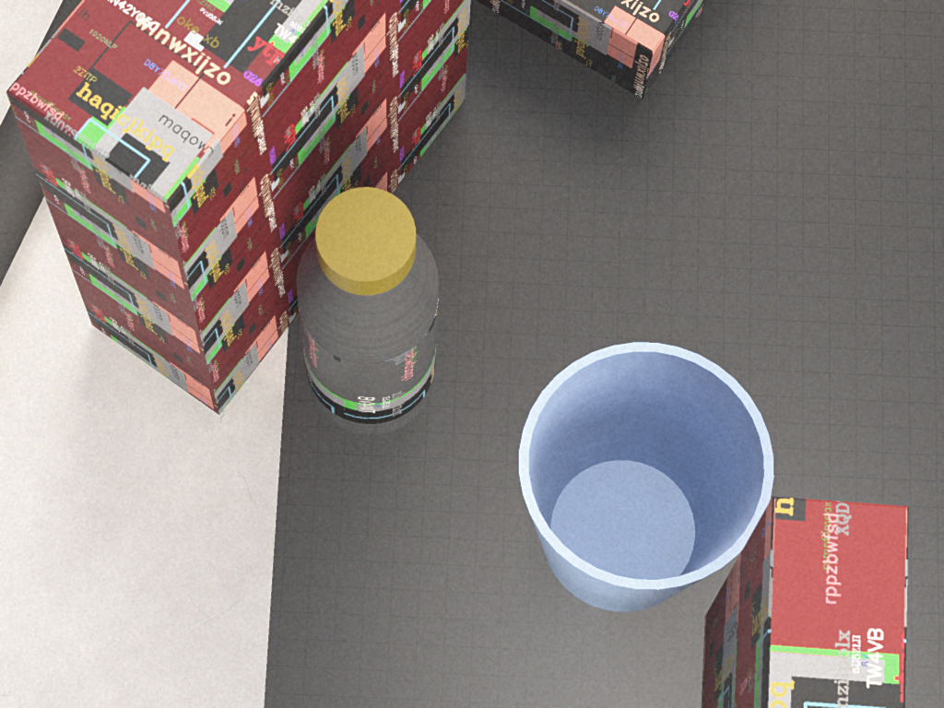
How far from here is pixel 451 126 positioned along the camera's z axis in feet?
3.08

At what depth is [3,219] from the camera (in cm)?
89.8

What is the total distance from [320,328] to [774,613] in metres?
0.18

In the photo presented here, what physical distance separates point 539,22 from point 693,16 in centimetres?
5.7

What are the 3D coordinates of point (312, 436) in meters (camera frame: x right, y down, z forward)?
(-0.056, 0.029, 0.902)

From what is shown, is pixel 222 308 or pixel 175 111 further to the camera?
pixel 222 308

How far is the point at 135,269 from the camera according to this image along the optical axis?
795 millimetres

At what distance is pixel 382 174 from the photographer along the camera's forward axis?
89.8 centimetres

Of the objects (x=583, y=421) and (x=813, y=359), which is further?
(x=813, y=359)

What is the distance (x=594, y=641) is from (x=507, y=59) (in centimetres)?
21.8

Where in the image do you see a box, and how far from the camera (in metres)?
[224,156], 0.722 metres

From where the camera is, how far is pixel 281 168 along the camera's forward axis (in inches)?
30.73

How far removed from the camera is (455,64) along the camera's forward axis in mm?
895

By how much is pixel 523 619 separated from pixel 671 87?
206mm

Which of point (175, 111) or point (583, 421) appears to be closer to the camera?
point (175, 111)

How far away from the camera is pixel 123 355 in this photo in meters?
0.91

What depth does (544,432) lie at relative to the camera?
0.83 metres

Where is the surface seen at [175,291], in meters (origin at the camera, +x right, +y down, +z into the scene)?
(-0.090, -0.019, 0.786)
